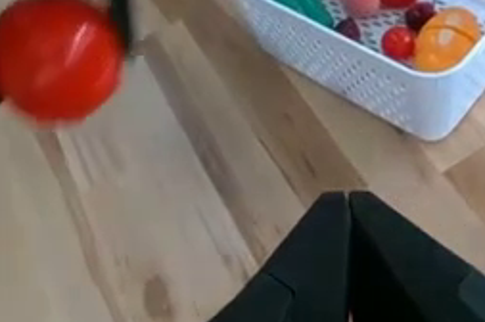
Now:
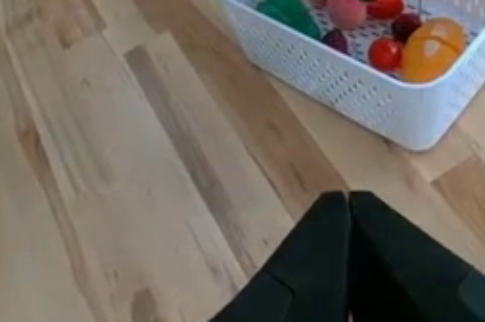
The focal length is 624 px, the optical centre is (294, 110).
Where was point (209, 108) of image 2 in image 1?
[222, 97]
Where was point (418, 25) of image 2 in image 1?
[432, 15]
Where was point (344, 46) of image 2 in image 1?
[356, 35]
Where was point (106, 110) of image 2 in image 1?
[118, 98]
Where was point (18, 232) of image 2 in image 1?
[31, 219]
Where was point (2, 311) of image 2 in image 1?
[16, 297]
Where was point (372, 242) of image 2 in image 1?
on the gripper
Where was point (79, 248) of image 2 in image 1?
[92, 235]
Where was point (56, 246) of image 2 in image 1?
[69, 233]
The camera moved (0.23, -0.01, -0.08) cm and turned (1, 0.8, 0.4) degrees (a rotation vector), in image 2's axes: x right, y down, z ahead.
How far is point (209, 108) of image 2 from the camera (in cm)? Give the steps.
In image 1: (222, 97)
Lens distortion: small
Without the rotation = (222, 97) rotated by (-1, -0.8, -0.4) degrees = (213, 108)
Disparity in x = 213 - 209 = 4 px, too small to triangulate
Depth by eye ≈ 48.0 cm
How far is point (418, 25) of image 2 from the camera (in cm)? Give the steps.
In image 1: (432, 15)
Lens distortion: small
Without the rotation = (432, 15) rotated by (-1, -0.8, -0.4) degrees = (422, 25)
Disparity in x = 422 - 418 = 4 px, too small to triangulate
Depth by eye ≈ 45.8 cm
